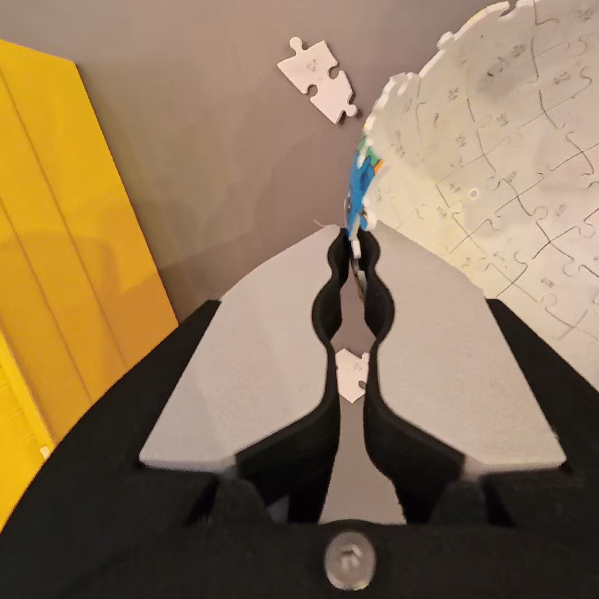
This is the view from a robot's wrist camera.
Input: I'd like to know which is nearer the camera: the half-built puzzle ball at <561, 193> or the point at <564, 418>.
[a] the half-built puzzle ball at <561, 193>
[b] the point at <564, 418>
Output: [b] the point at <564, 418>
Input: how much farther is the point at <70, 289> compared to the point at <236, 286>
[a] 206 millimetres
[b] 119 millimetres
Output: [b] 119 millimetres
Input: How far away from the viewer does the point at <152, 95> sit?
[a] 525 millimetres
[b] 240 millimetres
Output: [b] 240 millimetres
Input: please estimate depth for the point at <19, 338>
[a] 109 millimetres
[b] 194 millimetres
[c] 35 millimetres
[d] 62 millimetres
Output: [b] 194 millimetres
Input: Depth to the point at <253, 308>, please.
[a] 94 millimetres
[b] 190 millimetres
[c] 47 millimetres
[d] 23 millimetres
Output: [a] 94 millimetres
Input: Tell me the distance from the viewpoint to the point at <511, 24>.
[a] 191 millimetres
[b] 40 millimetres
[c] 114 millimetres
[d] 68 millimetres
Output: [c] 114 millimetres
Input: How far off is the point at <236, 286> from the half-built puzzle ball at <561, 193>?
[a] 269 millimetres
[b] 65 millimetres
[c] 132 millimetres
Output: [c] 132 millimetres
